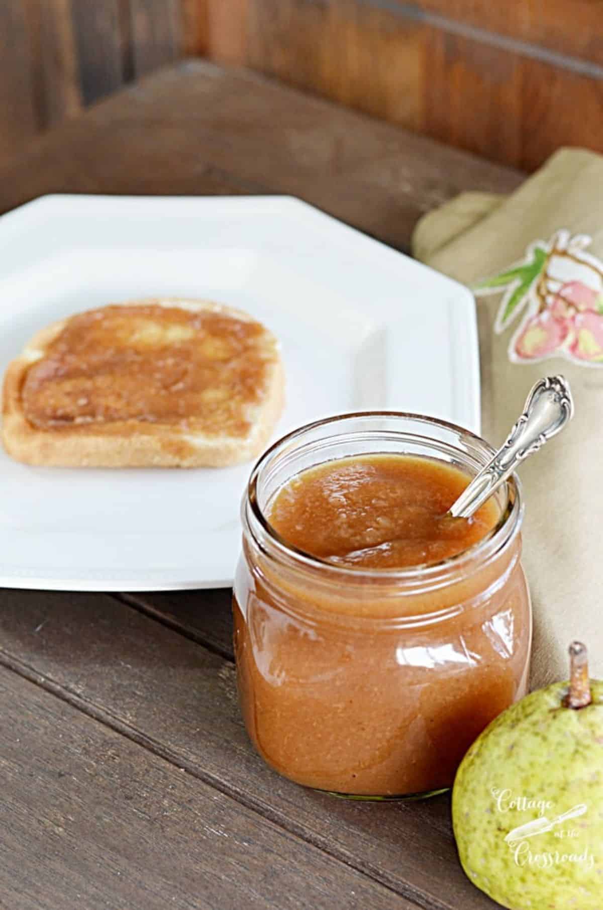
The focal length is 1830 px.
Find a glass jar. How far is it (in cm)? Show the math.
Position in the image: (376, 630)
Endpoints: (368, 797), (387, 412)
Size in pixels = sqrt((387 - 368)^2 + (797 - 412)^2) = 385 px
Actual size ≈ 11.5 cm
Depth = focal length * actual size / size in pixels = 1830 * 11.5 / 385 = 54.7 cm
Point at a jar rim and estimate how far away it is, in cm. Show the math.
Position in the image: (406, 572)
Endpoints: (245, 498), (521, 519)
Size in pixels = sqrt((521 - 245)^2 + (519 - 498)^2) = 277 px
Actual size ≈ 8.1 cm
Depth = focal length * actual size / size in pixels = 1830 * 8.1 / 277 = 53.5 cm
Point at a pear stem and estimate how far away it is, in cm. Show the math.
Position in the image: (579, 677)
Endpoints: (578, 707), (579, 641)
Size in pixels = sqrt((579 - 578)^2 + (707 - 641)^2) = 66 px
Actual size ≈ 1.8 cm
Depth = focal length * actual size / size in pixels = 1830 * 1.8 / 66 = 49.9 cm
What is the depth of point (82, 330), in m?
0.76
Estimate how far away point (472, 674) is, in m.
0.55
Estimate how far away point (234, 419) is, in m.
0.71
